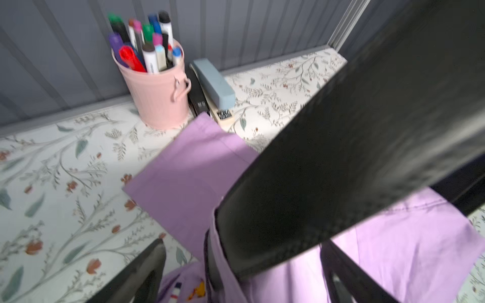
end effector tip to the lilac cloth at column 189, row 178 distance	20.4 centimeters.
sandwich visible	No.
